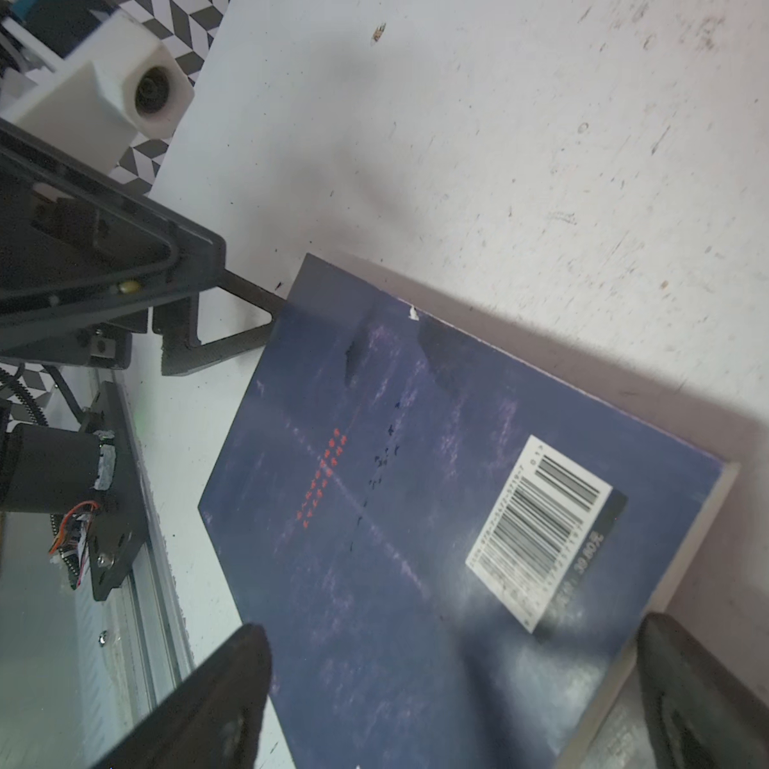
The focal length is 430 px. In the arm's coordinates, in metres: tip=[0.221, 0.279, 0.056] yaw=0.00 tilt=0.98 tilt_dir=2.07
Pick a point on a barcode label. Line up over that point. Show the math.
Barcode label: pixel (553, 498)
Going straight down, the gripper lands at: (473, 630)
Offset right in the image ≈ 0.026 m
Offset up in the image ≈ 0.031 m
Image right, in the arm's axes = (cos(yaw), sin(yaw)) = (cos(0.00), sin(0.00)) = (1.000, 0.000)
Image up, in the arm's axes = (-sin(yaw), cos(yaw)) = (0.000, 1.000)
Move = offset right * image right + offset up * image up = 0.026 * (1.000, 0.000) + 0.031 * (0.000, 1.000) = (0.026, 0.031) m
New position = tip + move = (0.221, 0.279) + (0.026, 0.031) = (0.247, 0.310) m
Length of the move = sqrt(0.026^2 + 0.031^2) = 0.040 m
Lined up already (within 0.02 m)? 0.040 >= 0.02, so no
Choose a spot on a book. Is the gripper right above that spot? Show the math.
Book: pixel (454, 524)
Going straight down, the gripper lands at: (473, 630)
Offset right in the image ≈ -0.004 m
Offset up in the image ≈ 0.026 m
Image right, in the arm's axes = (cos(yaw), sin(yaw)) = (cos(0.00), sin(0.00)) = (1.000, 0.000)
Image up, in the arm's axes = (-sin(yaw), cos(yaw)) = (0.000, 1.000)
Move = offset right * image right + offset up * image up = -0.004 * (1.000, 0.000) + 0.026 * (0.000, 1.000) = (-0.004, 0.026) m
New position = tip + move = (0.221, 0.279) + (-0.004, 0.026) = (0.217, 0.305) m
Length of the move = sqrt((-0.004)^2 + 0.026^2) = 0.026 m
Lined up (within 0.02 m)? 0.026 >= 0.02, so no
